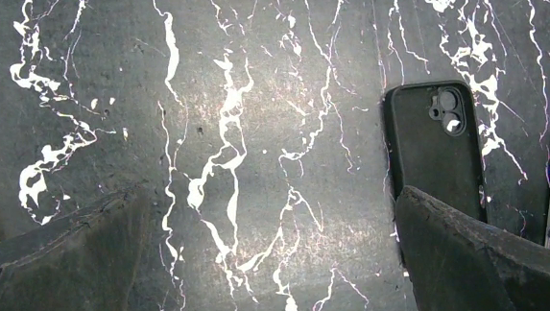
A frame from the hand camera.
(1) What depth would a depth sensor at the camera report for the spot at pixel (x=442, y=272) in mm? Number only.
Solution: 110
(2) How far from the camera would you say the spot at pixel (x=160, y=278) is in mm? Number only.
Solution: 290
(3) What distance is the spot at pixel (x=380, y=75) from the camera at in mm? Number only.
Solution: 330
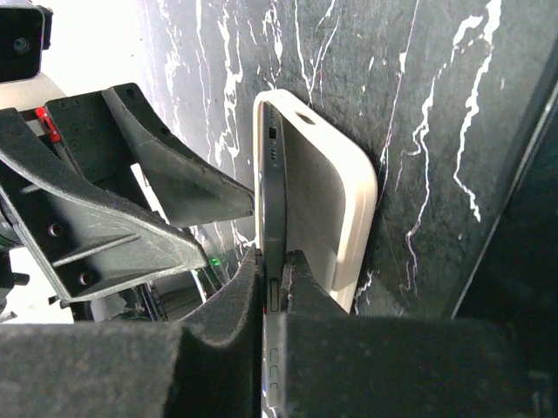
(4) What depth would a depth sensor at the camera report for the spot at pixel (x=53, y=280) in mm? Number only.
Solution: 196
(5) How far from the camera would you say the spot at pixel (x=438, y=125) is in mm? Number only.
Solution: 95
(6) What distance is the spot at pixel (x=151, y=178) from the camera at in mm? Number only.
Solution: 242
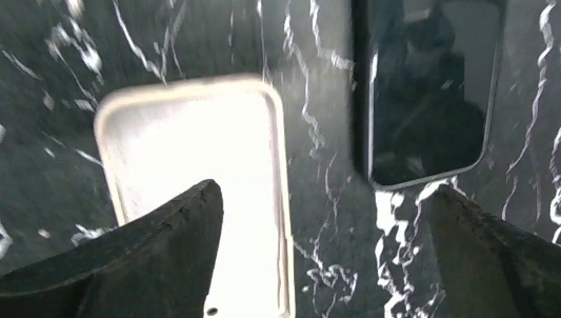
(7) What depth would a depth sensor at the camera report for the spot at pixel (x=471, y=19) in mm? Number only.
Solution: 203
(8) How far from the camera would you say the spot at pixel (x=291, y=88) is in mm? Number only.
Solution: 209
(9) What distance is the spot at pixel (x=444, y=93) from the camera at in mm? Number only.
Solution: 217
